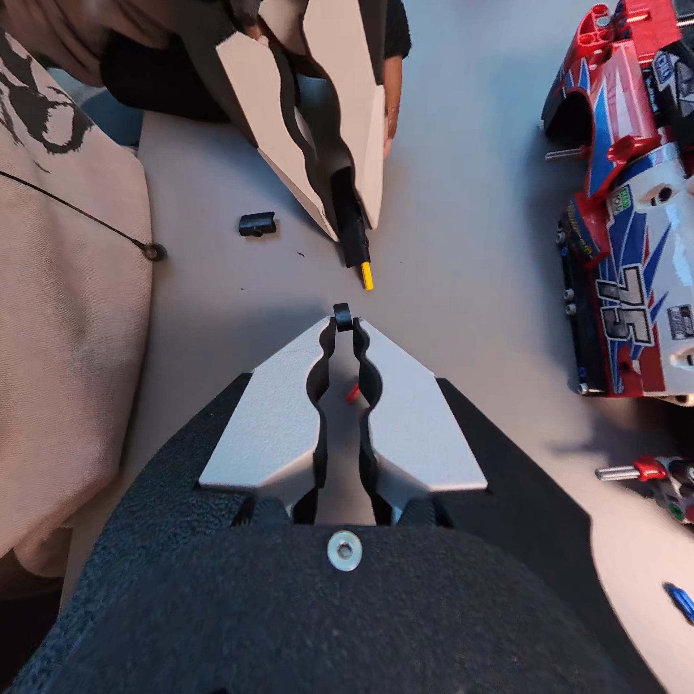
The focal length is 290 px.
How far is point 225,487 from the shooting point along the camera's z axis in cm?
6.3

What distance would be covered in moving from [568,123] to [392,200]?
0.103 m

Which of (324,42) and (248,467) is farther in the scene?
(324,42)

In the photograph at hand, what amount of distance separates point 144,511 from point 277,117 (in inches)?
6.73

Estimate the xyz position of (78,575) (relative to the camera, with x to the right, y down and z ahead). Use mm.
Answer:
(-162, 138, 176)

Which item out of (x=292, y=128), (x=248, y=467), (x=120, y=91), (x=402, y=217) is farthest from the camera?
(x=120, y=91)

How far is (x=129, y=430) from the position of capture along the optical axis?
190mm

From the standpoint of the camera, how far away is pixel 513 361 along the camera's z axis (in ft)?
0.502

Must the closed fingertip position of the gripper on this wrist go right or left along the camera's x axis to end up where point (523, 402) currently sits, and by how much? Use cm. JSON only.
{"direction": "right", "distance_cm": 9.0}

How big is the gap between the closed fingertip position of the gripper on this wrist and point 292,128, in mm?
104

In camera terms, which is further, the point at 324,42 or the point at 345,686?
the point at 324,42

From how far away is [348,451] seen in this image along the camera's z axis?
16.0 cm

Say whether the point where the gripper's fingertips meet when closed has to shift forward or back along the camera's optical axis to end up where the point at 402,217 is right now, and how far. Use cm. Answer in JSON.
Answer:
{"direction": "forward", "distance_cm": 3.0}

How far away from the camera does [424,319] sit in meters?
0.167

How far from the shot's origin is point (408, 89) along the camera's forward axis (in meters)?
0.200

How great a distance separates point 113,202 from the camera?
0.666 ft

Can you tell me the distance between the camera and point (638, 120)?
0.388 ft

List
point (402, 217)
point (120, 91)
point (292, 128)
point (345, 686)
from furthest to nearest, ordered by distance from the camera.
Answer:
point (120, 91)
point (402, 217)
point (292, 128)
point (345, 686)

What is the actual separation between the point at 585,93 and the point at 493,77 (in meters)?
0.082

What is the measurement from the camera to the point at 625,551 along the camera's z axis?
0.128 meters

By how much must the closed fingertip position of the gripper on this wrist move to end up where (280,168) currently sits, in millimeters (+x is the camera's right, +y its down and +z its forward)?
(-36, -82, 4)

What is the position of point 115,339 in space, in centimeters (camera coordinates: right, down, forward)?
(-14.6, -0.5, 18.3)

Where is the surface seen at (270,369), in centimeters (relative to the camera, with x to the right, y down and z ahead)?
(-2.6, 0.7, 9.8)

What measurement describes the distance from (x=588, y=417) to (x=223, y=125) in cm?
31.1

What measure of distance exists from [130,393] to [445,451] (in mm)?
201

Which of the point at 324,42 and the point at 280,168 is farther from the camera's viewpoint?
the point at 280,168

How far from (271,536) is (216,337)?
16.3cm
